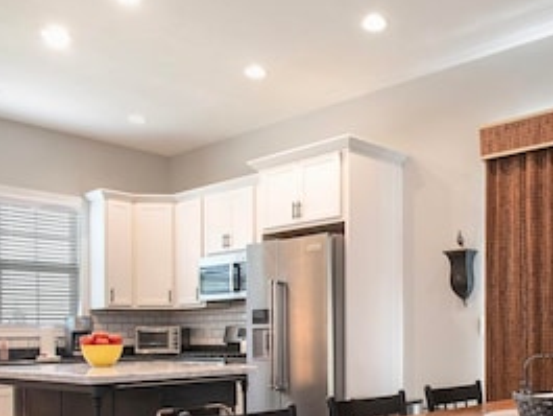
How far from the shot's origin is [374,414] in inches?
97.1

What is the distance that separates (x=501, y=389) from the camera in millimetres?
4001

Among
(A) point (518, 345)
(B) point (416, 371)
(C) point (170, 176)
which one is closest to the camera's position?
(A) point (518, 345)

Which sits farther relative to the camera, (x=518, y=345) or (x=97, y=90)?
(x=97, y=90)

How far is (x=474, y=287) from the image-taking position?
174 inches

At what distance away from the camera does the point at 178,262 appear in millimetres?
6874

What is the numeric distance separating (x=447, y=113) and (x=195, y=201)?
288cm

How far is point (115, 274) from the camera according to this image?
267 inches

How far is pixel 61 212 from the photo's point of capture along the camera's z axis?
700cm

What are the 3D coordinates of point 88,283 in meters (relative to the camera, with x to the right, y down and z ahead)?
(-1.81, 0.78, 6.98)

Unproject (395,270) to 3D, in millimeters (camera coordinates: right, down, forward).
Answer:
(891, 469, 4887)

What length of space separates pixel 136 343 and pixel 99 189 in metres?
1.59

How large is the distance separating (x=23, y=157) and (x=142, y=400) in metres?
3.54

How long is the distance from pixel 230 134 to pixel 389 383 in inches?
125

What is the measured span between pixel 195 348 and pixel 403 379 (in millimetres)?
2751

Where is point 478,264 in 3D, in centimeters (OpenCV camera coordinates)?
(139, 38, 440)

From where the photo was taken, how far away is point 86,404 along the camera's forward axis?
427 centimetres

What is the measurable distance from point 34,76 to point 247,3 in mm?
2110

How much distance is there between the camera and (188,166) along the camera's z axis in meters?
7.57

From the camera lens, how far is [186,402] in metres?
4.04

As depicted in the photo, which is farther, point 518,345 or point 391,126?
point 391,126

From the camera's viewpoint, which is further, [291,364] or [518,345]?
[291,364]

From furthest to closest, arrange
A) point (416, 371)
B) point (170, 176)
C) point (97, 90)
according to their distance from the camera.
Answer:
point (170, 176)
point (97, 90)
point (416, 371)
